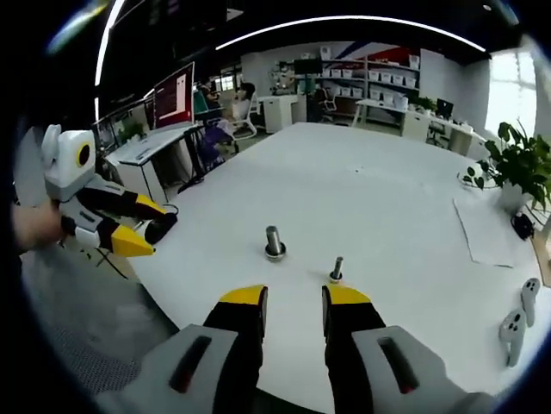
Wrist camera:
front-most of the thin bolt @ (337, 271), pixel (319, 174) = thin bolt @ (337, 271)
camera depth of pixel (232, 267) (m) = 0.304
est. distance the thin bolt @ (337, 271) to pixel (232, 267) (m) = 0.180
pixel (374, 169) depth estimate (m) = 0.551
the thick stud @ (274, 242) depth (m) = 0.287
